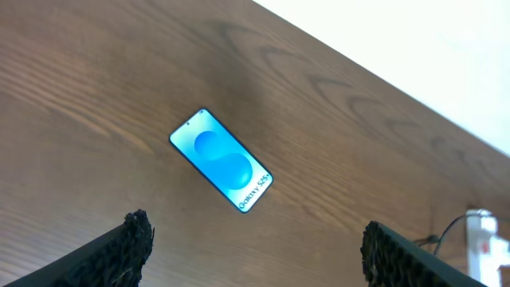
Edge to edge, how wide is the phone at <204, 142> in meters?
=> About 0.074 m.
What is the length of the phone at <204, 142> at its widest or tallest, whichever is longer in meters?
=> About 0.156 m.
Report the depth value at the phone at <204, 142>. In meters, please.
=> About 0.381 m.
